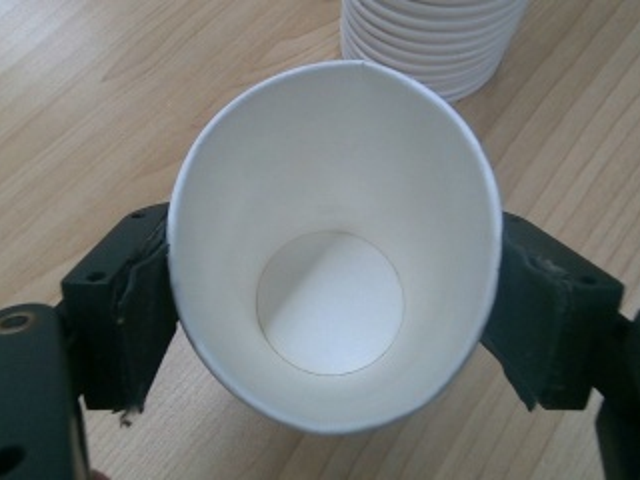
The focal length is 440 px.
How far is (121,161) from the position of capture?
0.186 metres

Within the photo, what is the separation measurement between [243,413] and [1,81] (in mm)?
199

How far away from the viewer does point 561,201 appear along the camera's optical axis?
173 mm

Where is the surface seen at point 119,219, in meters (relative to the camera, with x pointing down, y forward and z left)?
(-0.009, 0.176, 0.084)

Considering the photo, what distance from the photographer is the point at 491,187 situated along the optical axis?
8.8 centimetres

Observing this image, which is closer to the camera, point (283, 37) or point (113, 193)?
point (113, 193)

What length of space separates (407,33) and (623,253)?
0.113m

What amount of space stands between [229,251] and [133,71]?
0.136 meters

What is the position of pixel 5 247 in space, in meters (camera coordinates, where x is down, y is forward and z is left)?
(0.003, 0.173, 0.132)

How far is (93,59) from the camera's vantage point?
207 millimetres

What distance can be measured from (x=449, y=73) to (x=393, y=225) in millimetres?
75

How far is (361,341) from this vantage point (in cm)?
14.7

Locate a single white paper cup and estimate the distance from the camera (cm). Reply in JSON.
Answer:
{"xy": [335, 201], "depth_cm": 14.3}

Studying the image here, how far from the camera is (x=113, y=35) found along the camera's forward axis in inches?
8.35

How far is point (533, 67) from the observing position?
0.643 ft

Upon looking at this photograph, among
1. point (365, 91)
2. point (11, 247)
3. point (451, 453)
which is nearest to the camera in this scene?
point (365, 91)

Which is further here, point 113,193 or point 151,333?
point 113,193

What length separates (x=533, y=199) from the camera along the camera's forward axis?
0.174m
